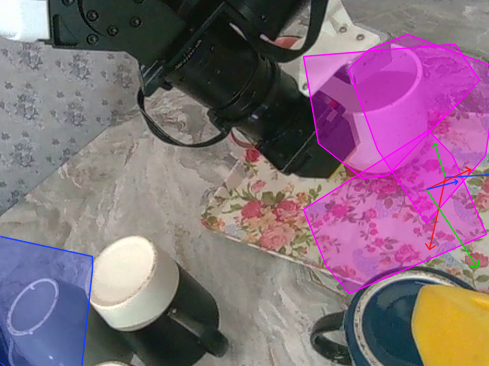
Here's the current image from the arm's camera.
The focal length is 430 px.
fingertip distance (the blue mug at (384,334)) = 19.8 cm.
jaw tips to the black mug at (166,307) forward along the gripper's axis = 18.2 cm.
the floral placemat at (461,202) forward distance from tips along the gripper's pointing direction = 24.4 cm.
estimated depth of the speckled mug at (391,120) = 35.0 cm.
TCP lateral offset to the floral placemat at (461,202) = Right: 22.8 cm.
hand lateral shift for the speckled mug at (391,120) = Right: 15.8 cm.
